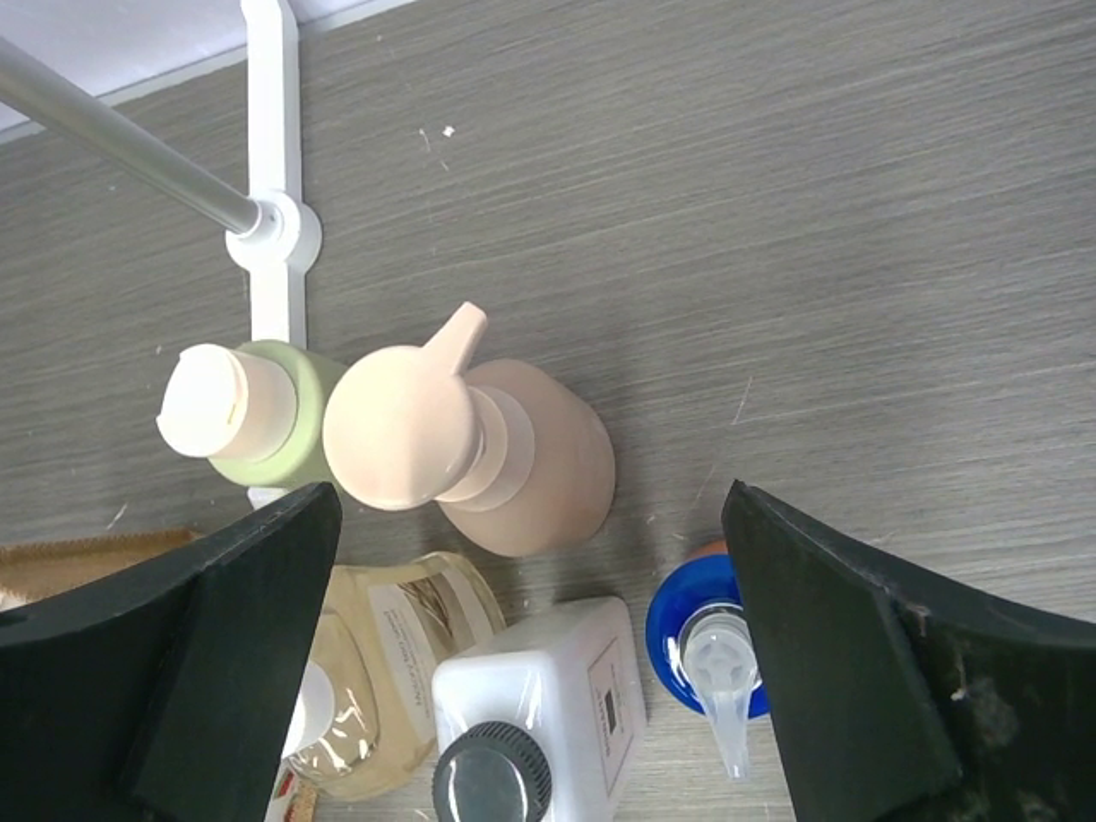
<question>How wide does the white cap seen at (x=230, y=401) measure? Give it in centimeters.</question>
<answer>5.3 centimeters</answer>
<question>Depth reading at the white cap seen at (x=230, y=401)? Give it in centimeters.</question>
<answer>26.9 centimeters</answer>
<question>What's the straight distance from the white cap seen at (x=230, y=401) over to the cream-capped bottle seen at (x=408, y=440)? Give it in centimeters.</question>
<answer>11.9 centimeters</answer>
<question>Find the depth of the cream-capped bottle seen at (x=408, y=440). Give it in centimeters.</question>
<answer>19.0 centimeters</answer>
